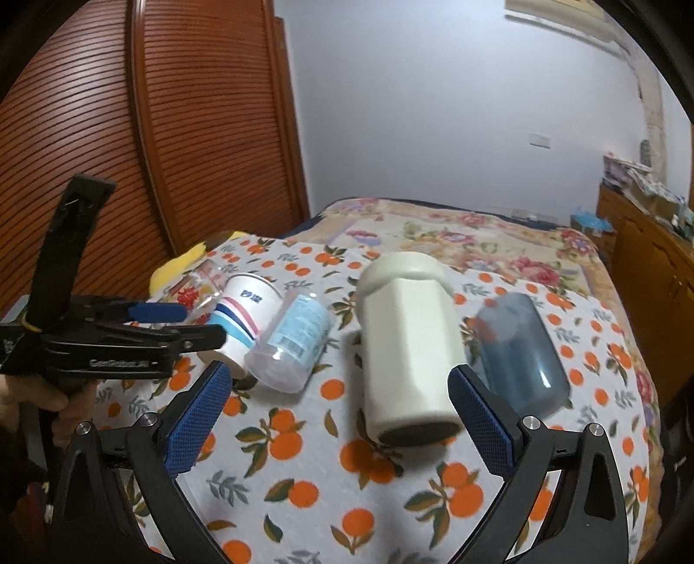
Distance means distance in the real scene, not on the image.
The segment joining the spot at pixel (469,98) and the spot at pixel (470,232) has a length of 46.5 inches.
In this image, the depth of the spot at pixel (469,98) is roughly 52.9 inches.
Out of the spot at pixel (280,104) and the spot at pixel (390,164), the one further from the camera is the spot at pixel (390,164).
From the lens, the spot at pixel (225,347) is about 7.9 inches away.
